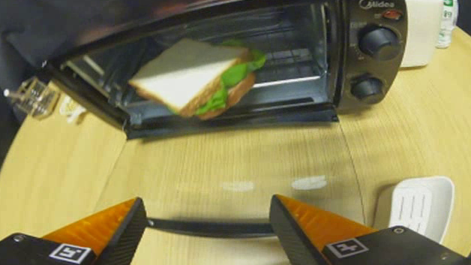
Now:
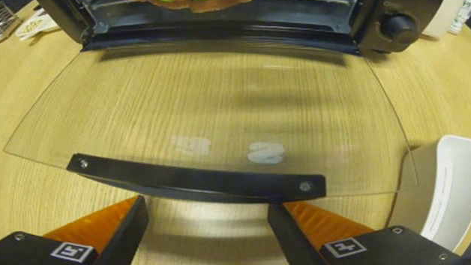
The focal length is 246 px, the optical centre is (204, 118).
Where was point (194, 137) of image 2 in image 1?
[224, 198]
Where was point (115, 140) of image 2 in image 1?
[165, 205]
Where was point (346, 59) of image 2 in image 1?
[329, 123]
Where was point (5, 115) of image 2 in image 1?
[71, 187]
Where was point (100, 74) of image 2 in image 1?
[145, 155]
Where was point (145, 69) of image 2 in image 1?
[178, 149]
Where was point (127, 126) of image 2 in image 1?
[173, 194]
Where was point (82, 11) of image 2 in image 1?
[116, 109]
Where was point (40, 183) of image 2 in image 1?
hidden
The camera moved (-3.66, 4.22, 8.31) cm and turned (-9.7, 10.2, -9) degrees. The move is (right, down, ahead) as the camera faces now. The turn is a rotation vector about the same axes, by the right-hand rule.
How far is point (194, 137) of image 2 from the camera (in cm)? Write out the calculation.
In image 1: (224, 198)
Lens distortion: too large to triangulate
Depth by eye ≈ 20.8 cm
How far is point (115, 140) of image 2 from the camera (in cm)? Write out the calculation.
In image 1: (165, 205)
Lens distortion: too large to triangulate
Depth by eye ≈ 21.9 cm
